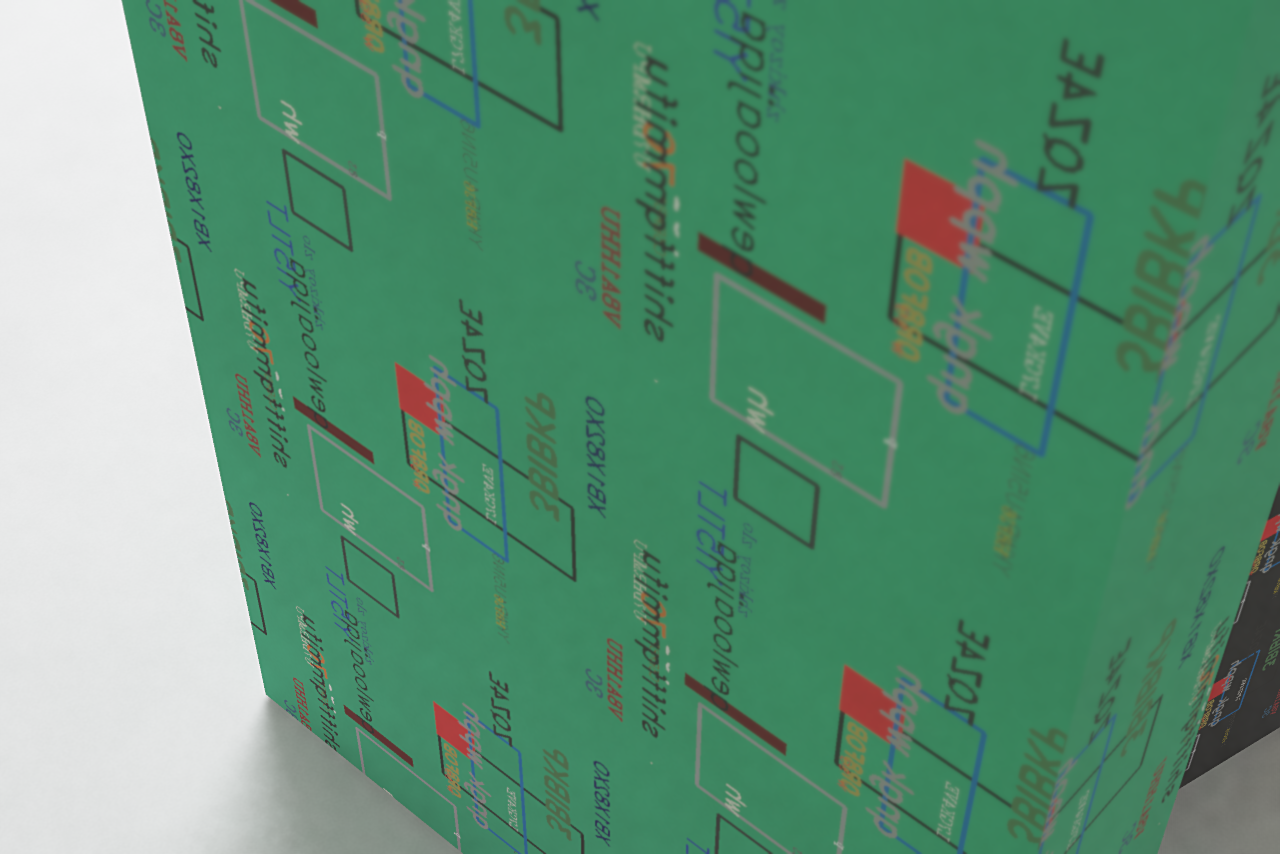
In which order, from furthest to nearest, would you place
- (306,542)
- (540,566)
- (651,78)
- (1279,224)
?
(306,542)
(540,566)
(651,78)
(1279,224)

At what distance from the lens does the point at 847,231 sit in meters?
0.258

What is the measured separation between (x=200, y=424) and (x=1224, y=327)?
0.356 m

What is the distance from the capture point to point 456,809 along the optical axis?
1.476ft

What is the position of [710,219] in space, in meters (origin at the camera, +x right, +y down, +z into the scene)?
(0.009, -0.027, 0.276)

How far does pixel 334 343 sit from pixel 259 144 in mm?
39

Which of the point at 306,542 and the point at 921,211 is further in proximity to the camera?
the point at 306,542

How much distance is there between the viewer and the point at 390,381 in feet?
1.188

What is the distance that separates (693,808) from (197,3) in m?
0.160

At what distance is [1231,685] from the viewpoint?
452 millimetres

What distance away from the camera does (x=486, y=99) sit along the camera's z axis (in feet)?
0.969

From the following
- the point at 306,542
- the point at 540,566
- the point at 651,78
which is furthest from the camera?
the point at 306,542

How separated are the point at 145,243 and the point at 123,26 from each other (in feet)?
0.348

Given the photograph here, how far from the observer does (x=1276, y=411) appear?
285mm

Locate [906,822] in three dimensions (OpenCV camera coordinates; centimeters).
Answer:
(4.1, 6.1, 32.6)

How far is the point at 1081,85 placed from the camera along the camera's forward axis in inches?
8.66

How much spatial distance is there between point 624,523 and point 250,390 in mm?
101

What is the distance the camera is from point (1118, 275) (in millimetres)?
232

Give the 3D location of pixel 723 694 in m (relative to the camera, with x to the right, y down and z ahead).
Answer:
(0.014, 0.043, 0.343)

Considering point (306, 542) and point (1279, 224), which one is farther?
point (306, 542)

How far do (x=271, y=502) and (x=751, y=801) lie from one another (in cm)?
12.5

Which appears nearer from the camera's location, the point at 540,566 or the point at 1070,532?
the point at 1070,532

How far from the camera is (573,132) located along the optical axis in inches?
11.25
